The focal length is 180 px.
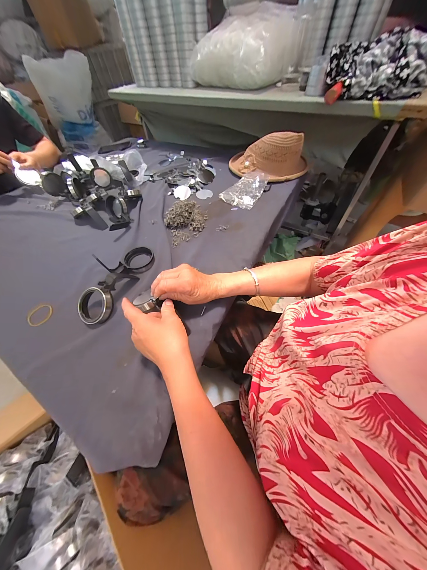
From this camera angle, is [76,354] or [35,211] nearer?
[76,354]

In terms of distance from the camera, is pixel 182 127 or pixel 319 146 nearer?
pixel 319 146

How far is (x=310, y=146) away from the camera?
0.652 meters

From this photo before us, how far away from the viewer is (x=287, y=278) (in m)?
0.354

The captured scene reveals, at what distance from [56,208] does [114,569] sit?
2.828 feet

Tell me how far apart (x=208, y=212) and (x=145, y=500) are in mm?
622

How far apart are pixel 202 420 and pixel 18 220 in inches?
31.12

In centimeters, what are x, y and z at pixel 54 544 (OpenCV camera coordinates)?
(-25.0, 40.8, 28.6)

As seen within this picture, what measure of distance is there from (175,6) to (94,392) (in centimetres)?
109.3

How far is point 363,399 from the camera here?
0.478 ft

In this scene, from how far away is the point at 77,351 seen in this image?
1.094 ft

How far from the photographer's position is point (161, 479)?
0.287m

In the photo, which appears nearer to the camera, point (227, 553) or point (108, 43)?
point (227, 553)

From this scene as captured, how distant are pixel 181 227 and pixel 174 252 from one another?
98 mm

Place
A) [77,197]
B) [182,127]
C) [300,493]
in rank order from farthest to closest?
[182,127] > [77,197] > [300,493]

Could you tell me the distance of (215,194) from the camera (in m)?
0.604

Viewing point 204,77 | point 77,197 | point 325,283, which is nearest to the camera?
point 325,283

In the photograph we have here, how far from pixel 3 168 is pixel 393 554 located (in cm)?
106.5

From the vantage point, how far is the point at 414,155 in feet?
2.011

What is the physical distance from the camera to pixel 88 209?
512mm

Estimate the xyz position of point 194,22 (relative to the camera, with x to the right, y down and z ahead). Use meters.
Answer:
(-0.062, -0.878, 0.606)

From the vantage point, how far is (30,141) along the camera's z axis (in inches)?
30.10

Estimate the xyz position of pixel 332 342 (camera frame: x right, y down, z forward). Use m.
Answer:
(0.123, 0.060, 0.189)
